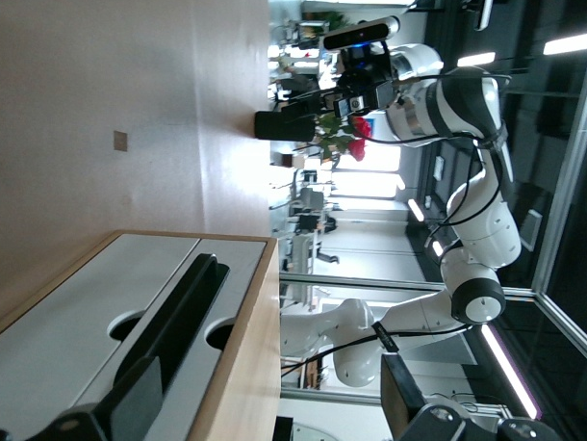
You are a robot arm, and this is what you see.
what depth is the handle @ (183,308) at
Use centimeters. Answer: About 32 centimeters from the camera.
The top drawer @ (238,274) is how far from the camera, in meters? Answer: About 0.38 meters.
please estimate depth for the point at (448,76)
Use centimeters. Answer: It's about 58 centimeters away.
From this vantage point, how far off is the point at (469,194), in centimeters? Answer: Around 68 centimeters.
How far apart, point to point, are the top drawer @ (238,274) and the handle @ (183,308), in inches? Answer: The distance is about 3 inches.
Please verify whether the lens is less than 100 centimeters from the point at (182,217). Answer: yes
